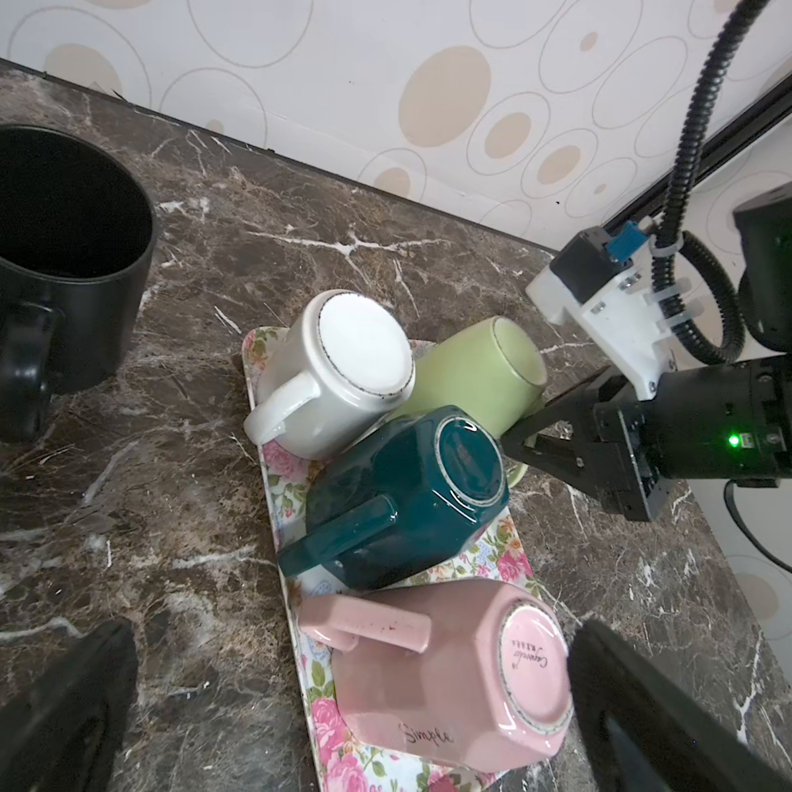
Name the side of the black mug seen at <45, 210> where the green mug seen at <482, 372> is, right or left.
Answer:
right
If a grasp were aimed at the exact centre of this view, on which side of the gripper would the black mug seen at <45, 210> be, right or left?
Answer:
left
Starting at the green mug seen at <482, 372> and applying the offset to the white mug seen at <336, 377> twice, on which side of the white mug seen at <336, 377> do you land, right or left?
Answer:
left
Treated as a south-up map, would the black mug seen at <45, 210> lie to the north of the pink mug seen at <451, 658>?
Answer:
no
